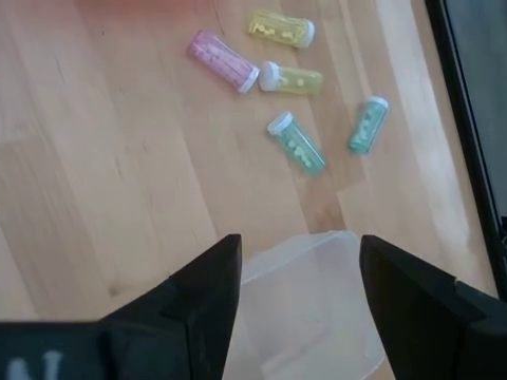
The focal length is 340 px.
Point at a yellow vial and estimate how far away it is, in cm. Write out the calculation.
Pixel: (289, 31)
Opposite edges: (250, 20), (313, 36)
Span in the image = √((313 − 250)² + (36 − 20)²) = 65 px
Actual span ≈ 6.4 cm
Depth = focal length × actual span / span in the image = 340 × 6.4 / 65 = 33.5 cm
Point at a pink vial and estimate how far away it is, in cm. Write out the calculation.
Pixel: (207, 48)
Opposite edges: (194, 38), (253, 83)
Span in the image = √((253 − 194)² + (83 − 38)²) = 74 px
Actual span ≈ 6.2 cm
Depth = focal length × actual span / span in the image = 340 × 6.2 / 74 = 28.5 cm
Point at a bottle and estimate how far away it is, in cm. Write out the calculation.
Pixel: (294, 140)
Opposite edges: (276, 118), (318, 173)
Span in the image = √((318 − 276)² + (173 − 118)²) = 69 px
Actual span ≈ 6.9 cm
Depth = focal length × actual span / span in the image = 340 × 6.9 / 69 = 34.0 cm
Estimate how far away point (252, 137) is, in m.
0.32
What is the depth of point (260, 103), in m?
0.33
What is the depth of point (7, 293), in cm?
22.8
